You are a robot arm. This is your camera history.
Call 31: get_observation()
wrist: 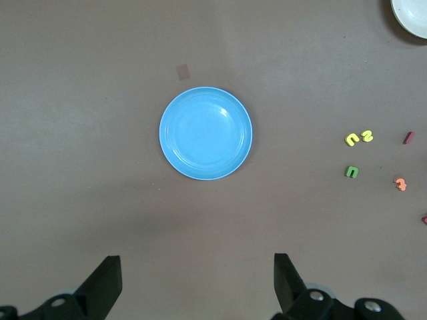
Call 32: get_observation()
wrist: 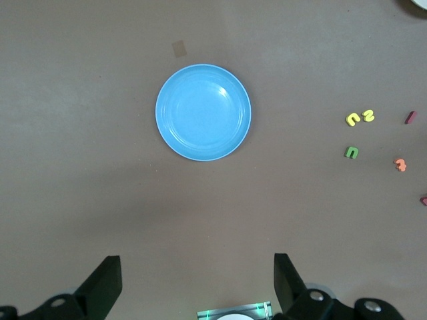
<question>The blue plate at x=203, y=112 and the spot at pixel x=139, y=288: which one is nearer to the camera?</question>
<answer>The blue plate at x=203, y=112</answer>
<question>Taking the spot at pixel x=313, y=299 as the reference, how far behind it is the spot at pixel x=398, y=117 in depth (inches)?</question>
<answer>~17.8 inches</answer>
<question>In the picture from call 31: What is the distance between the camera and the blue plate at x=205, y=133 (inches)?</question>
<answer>~22.2 inches</answer>
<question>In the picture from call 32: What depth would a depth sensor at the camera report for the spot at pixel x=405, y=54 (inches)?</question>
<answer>~20.7 inches</answer>
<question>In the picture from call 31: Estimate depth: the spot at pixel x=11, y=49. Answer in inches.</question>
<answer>~21.4 inches</answer>
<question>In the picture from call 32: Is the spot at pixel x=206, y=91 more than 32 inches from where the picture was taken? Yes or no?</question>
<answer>No</answer>
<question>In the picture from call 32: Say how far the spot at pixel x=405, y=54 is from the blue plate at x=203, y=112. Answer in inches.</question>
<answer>~17.0 inches</answer>
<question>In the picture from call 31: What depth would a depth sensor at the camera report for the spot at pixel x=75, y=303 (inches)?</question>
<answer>~4.0 inches</answer>
